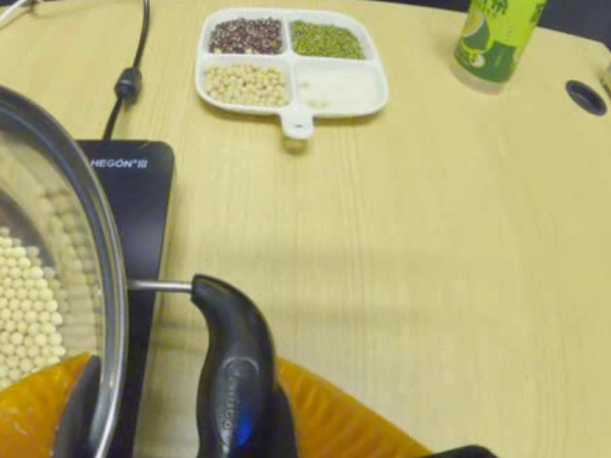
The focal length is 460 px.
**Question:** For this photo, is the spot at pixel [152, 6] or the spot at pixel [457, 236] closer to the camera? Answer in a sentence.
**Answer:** The spot at pixel [457, 236] is closer to the camera.

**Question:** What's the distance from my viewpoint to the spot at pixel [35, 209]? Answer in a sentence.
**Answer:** The spot at pixel [35, 209] sits about 6.8 inches away.

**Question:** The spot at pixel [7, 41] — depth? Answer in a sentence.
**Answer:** It's 13.7 inches away.

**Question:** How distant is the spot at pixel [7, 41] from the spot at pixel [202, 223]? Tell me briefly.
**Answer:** ~12.8 inches

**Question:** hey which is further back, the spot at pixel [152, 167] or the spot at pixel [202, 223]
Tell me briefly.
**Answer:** the spot at pixel [202, 223]

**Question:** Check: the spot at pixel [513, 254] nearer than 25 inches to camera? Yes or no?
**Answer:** yes

